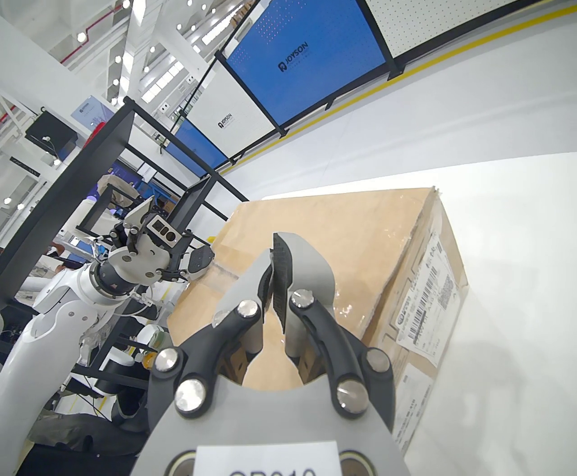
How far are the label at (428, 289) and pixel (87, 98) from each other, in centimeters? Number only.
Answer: 399.7
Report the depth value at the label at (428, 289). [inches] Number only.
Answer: 6.3
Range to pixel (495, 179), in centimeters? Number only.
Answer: 27.1
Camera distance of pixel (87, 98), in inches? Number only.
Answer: 102.0
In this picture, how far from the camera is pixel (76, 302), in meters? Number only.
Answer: 0.330
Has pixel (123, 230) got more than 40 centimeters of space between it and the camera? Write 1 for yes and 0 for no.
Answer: 0
